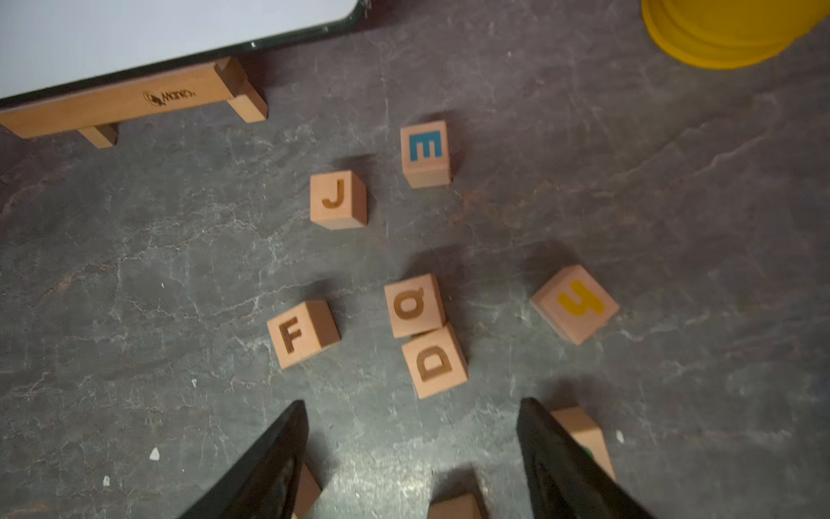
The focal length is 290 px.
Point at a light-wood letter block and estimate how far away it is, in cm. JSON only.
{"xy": [572, 301], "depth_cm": 15.5}
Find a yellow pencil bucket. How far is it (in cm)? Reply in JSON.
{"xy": [713, 33], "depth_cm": 16.4}
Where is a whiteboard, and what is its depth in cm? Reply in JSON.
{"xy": [67, 42], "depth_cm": 18.9}
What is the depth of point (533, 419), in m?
0.085
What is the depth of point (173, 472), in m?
0.219
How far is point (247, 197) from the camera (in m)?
0.235
